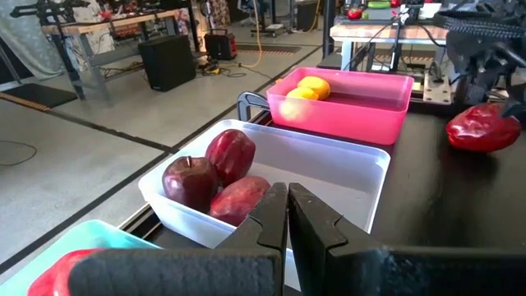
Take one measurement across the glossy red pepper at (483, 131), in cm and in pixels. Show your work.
Actual size ~ 7.1 cm
Opposite edges: (476, 105), (489, 151)
Size in the image = sqrt((489 - 476)**2 + (151 - 105)**2) = 48 px
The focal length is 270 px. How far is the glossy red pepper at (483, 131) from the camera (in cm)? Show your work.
Distance from the camera = focal length * actual size / size in the image = 270 * 7.1 / 48 = 39.9 cm
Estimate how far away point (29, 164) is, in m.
2.10
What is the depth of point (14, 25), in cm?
347.4
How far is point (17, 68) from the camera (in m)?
3.74
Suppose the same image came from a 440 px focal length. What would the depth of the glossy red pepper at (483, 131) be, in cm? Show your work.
Distance from the camera = focal length * actual size / size in the image = 440 * 7.1 / 48 = 65.1 cm
